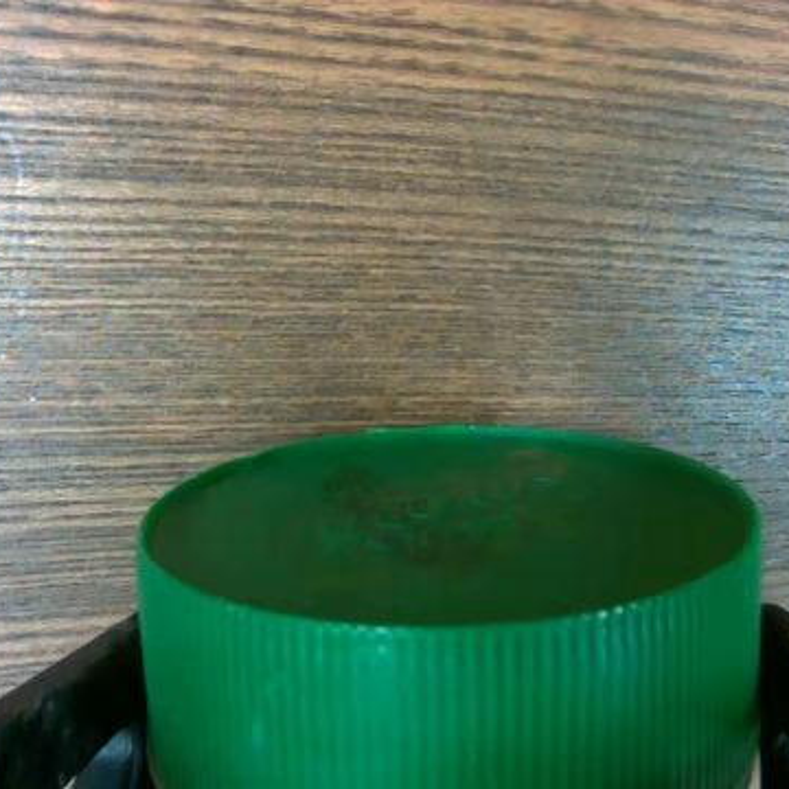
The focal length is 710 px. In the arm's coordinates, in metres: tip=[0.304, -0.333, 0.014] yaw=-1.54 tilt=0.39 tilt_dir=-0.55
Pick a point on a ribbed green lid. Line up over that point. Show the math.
Ribbed green lid: pixel (465, 665)
Spot straight below the gripper: (425, 579)
Gap right in the picture ≈ -0.007 m, after correcting for the viewing angle (in raw pixels, the point is right of the landing spot)
Gap up in the picture ≈ 0.017 m, after correcting for the viewing angle (in raw pixels, the point is below the landing spot)
Picture right, in the arm's axes = (cos(yaw), sin(yaw)) = (cos(-1.54), sin(-1.54)) = (0.031, -1.000)
Picture up, in the arm's axes = (-sin(yaw), cos(yaw)) = (1.000, 0.031)
Move = gap right × picture right + gap up × picture up = -0.007 × (0.031, -1.000) + 0.017 × (1.000, 0.031) = (0.017, 0.008) m
Target = tip + move = (0.304, -0.333) + (0.017, 0.008) = (0.321, -0.325) m
Distance to move = √(0.017² + 0.008²) = 0.019 m
Already lined up (within 0.02 m)? 0.019 < 0.02, so yes
